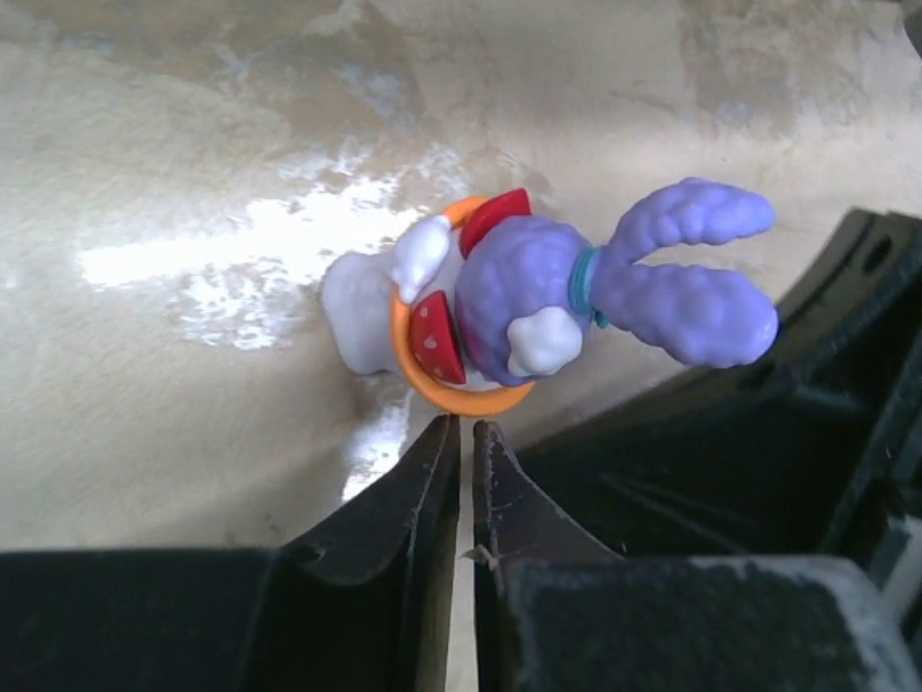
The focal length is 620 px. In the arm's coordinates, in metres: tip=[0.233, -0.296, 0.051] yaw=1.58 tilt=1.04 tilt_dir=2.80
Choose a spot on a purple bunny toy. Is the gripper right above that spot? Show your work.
Purple bunny toy: at (508, 290)
Where the gripper would land: (402, 430)
Offset right in the image ≈ -0.009 m (measured in the arm's xy plane; from this camera angle, the point appears right of the landing spot)
Offset up in the image ≈ 0.030 m
Image right, in the arm's axes = (cos(yaw), sin(yaw)) = (cos(1.58), sin(1.58)) = (-0.009, 1.000)
Image up, in the arm's axes = (-sin(yaw), cos(yaw)) = (-1.000, -0.009)
Move = offset right × image right + offset up × image up = -0.009 × (-0.009, 1.000) + 0.030 × (-1.000, -0.009) = (-0.030, -0.009) m
Target = tip + move = (0.233, -0.296) + (-0.030, -0.009) = (0.203, -0.305) m
Length of the move = √((-0.030)² + (-0.009)²) = 0.031 m
Lined up (within 0.02 m)? 0.031 ≥ 0.02, so no
